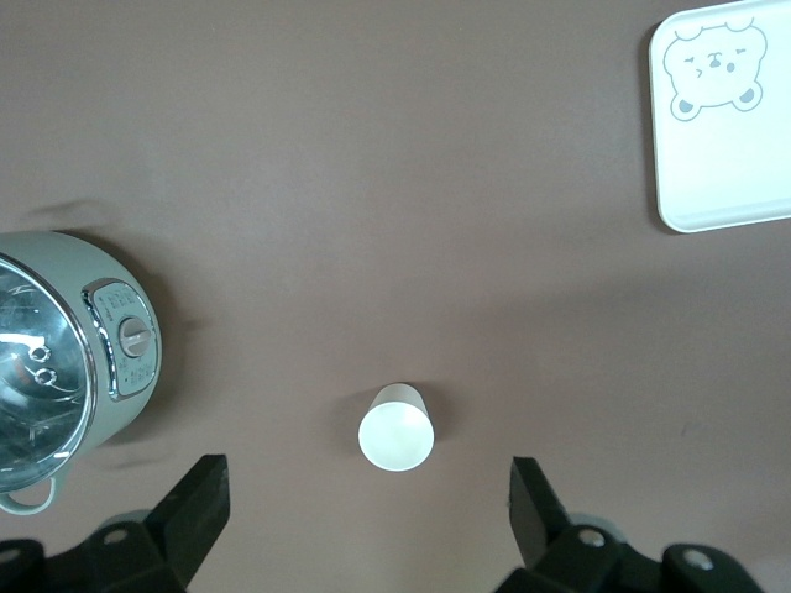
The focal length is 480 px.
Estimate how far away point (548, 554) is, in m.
0.102
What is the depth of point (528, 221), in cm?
52.8
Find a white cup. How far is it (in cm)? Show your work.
Location: (396, 428)
Edges: (368, 411), (432, 448)
Span in the image = √((432 − 368)² + (448 − 411)²) = 74 px
Actual span ≈ 7.4 cm
Distance from the camera = focal length × actual span / span in the image = 480 × 7.4 / 74 = 48.0 cm
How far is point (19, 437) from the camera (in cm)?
49.6
